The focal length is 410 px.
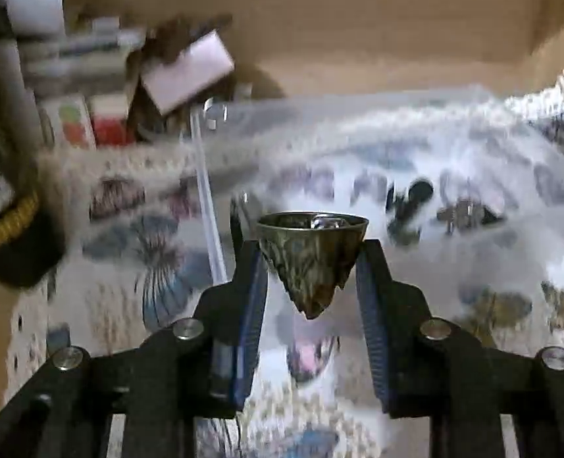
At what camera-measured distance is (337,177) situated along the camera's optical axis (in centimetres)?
34.3

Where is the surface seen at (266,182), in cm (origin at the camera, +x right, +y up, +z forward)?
(-1.3, 3.8, 33.5)

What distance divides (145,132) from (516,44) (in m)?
0.489

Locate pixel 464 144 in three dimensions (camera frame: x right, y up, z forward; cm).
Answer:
(19.0, 8.3, 38.4)

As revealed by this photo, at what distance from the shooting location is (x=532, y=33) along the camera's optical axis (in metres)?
0.437

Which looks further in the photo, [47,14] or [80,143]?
[80,143]

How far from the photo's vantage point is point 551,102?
1.374 feet

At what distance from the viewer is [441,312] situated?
0.245 metres

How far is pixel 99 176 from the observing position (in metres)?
0.292

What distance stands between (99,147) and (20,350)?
16.0cm

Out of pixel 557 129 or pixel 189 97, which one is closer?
pixel 189 97

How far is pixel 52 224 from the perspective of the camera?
0.269 metres

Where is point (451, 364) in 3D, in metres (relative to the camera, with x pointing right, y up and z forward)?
(0.031, -0.027, 0.070)

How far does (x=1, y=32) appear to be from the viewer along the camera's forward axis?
19.1 cm

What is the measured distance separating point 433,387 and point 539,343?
212mm

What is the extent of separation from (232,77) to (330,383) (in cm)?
27.6

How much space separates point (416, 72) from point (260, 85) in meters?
0.196

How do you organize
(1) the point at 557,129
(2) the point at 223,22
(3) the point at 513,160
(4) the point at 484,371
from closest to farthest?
(4) the point at 484,371
(2) the point at 223,22
(3) the point at 513,160
(1) the point at 557,129

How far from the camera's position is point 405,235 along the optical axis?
0.295 metres

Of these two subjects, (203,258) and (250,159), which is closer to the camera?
(203,258)

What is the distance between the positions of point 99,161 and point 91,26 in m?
0.108

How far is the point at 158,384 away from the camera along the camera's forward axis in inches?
2.74

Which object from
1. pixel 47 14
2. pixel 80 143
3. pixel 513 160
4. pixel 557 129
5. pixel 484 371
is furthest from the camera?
pixel 557 129
